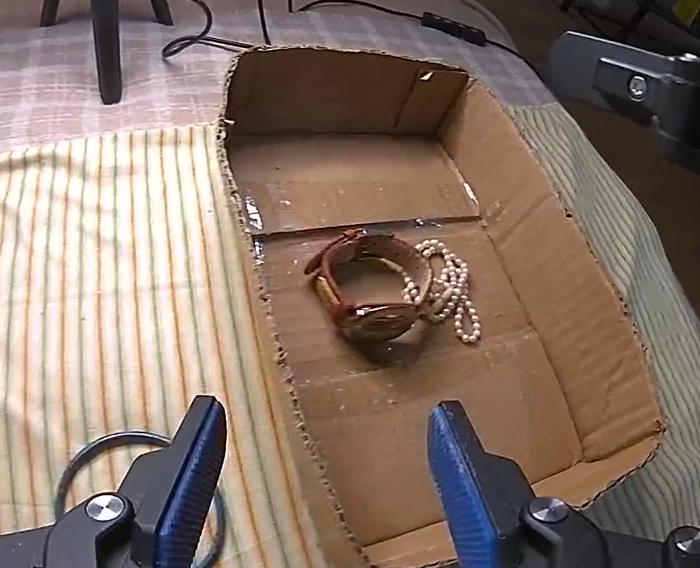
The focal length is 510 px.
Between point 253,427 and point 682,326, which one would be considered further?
point 682,326

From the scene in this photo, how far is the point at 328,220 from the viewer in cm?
28.2

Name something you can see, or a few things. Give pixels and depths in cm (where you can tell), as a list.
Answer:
- thin pearl necklace (447, 289)
- dark bangle (99, 463)
- red-strap watch (368, 298)
- open cardboard box (587, 289): 25.6 cm

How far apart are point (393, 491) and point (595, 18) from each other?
2.135 meters

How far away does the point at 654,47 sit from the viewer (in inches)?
69.99

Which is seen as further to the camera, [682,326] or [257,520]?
[682,326]

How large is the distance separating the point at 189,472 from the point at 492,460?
60 mm

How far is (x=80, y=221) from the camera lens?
24.1 centimetres

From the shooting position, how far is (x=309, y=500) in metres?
0.194

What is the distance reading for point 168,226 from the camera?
0.842ft

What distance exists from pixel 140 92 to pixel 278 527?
283mm

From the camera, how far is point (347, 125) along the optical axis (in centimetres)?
32.4

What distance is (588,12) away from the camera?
1.737 m

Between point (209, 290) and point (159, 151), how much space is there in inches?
3.93

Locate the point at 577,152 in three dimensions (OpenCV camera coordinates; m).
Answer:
(0.203, -0.115, 0.410)

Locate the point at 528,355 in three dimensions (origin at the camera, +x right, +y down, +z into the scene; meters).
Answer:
(0.100, 0.040, 0.273)

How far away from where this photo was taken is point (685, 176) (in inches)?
49.37
